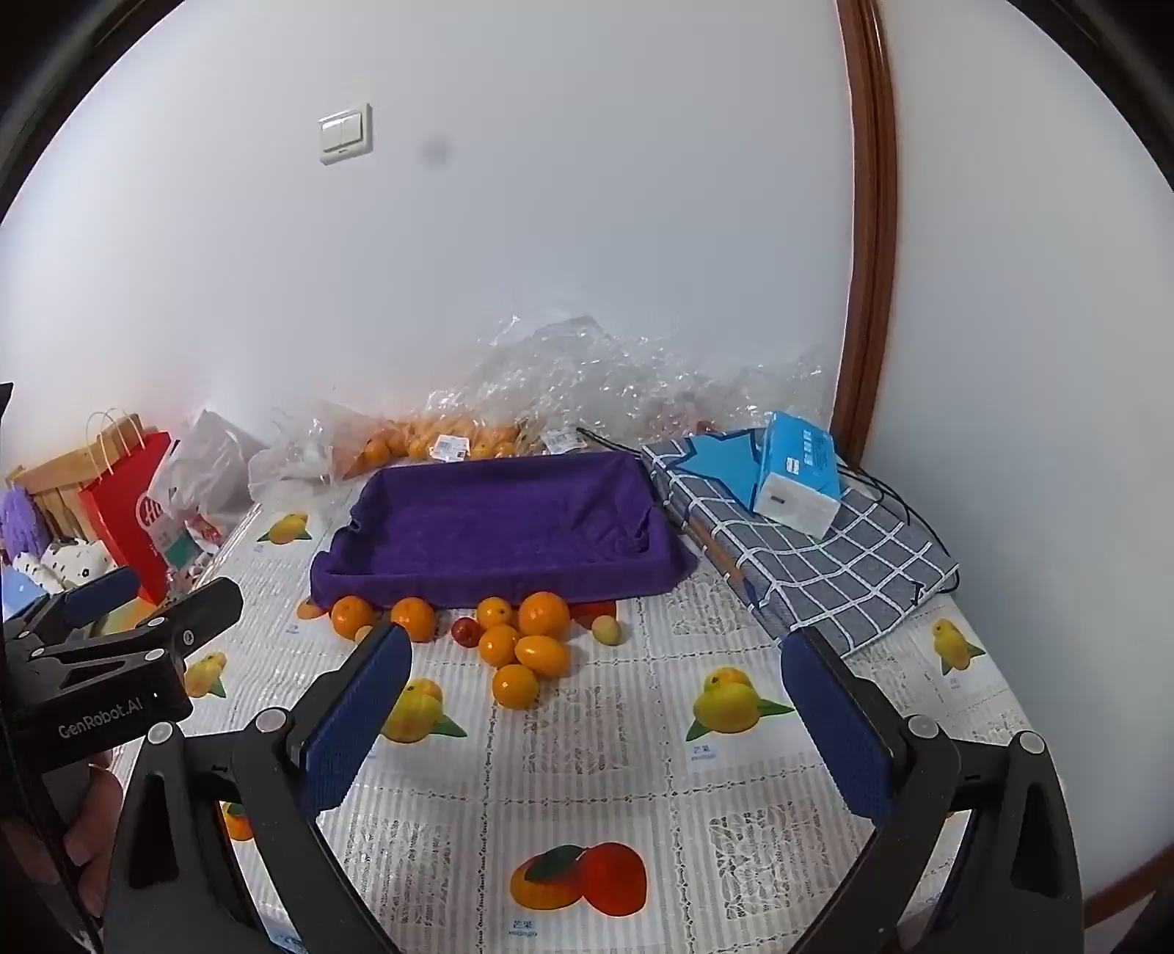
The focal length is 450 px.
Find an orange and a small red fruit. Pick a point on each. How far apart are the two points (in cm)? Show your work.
Orange: at (544, 614), depth ≈ 35.4 cm
Small red fruit: at (467, 630), depth ≈ 35.9 cm
Offset across the image ≈ 6.9 cm
Depth offset = 35.9 - 35.4 = 0.5 cm
Total distance = √(offset across the image² + depth offset²) = √(6.9² + 0.5²) = 6.9 cm
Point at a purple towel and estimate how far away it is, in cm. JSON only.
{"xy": [580, 528], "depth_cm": 48.7}
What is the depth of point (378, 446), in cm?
61.6
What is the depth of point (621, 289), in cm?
61.1
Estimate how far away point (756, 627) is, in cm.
37.4
